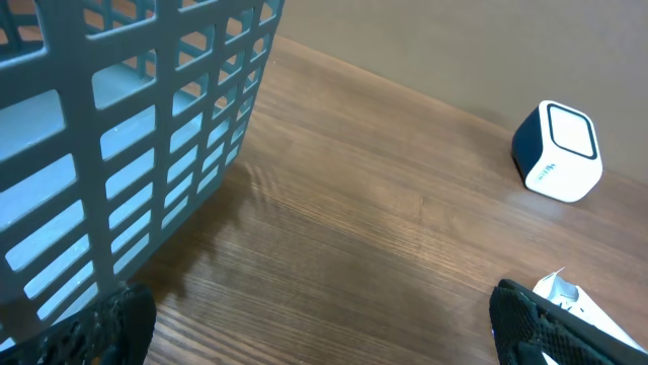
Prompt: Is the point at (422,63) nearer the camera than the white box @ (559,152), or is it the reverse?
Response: white box @ (559,152)

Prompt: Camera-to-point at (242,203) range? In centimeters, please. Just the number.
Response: 29.4

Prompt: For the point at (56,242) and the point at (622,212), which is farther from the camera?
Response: point at (622,212)

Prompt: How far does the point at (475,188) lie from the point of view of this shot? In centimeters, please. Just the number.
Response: 42.2

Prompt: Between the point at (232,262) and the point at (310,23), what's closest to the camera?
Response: point at (232,262)

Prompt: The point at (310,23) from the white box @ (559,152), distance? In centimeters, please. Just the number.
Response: 42.3

